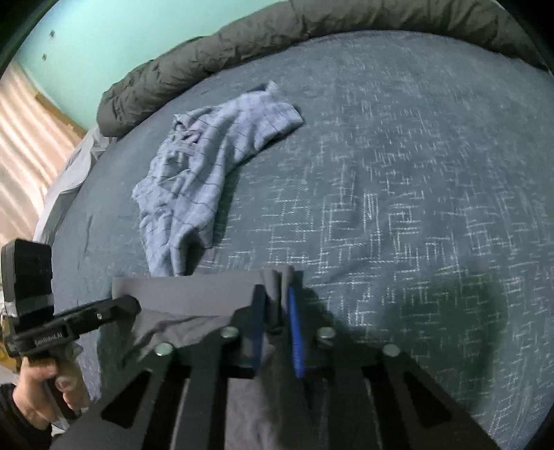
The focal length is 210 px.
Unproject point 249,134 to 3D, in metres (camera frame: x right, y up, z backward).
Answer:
(-0.028, 0.106, -0.199)

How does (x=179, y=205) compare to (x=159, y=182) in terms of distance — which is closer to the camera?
(x=179, y=205)

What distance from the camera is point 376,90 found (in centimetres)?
18.8

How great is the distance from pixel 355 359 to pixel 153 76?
0.822 m

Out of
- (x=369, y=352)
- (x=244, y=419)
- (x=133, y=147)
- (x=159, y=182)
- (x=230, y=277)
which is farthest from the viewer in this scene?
(x=133, y=147)

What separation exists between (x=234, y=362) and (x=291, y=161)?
0.164 meters

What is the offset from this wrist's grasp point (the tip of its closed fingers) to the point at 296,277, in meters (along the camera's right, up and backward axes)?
(0.011, 0.012, -0.003)

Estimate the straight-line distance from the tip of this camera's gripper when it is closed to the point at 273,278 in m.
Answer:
0.018

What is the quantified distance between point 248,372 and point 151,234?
174 mm

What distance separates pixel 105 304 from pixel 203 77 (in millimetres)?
641

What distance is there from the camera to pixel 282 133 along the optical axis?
200 millimetres

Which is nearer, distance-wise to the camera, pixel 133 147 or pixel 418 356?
pixel 418 356

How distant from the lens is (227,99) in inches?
12.94

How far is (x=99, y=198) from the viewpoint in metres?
0.424

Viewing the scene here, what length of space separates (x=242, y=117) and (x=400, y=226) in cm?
18.6

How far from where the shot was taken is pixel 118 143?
2.136 feet

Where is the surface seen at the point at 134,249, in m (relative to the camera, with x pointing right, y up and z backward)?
(-0.180, -0.015, -0.225)

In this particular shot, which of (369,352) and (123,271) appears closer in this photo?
(369,352)

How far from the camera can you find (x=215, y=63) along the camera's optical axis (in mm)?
431

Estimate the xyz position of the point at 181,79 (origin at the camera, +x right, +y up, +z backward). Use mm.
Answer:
(-290, 482, -470)

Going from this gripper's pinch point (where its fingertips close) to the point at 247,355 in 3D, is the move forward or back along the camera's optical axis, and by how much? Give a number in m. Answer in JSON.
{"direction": "back", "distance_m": 0.060}

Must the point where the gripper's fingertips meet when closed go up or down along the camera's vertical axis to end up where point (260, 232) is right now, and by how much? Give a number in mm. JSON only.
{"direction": "up", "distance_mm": 40}

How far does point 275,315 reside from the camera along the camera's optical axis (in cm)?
10.6

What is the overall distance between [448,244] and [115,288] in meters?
0.273

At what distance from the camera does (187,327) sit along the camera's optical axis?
5.48 inches

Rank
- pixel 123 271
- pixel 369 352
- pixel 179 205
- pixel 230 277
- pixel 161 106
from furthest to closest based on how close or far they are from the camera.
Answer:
pixel 161 106 > pixel 123 271 > pixel 179 205 > pixel 230 277 > pixel 369 352

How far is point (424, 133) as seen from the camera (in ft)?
0.454
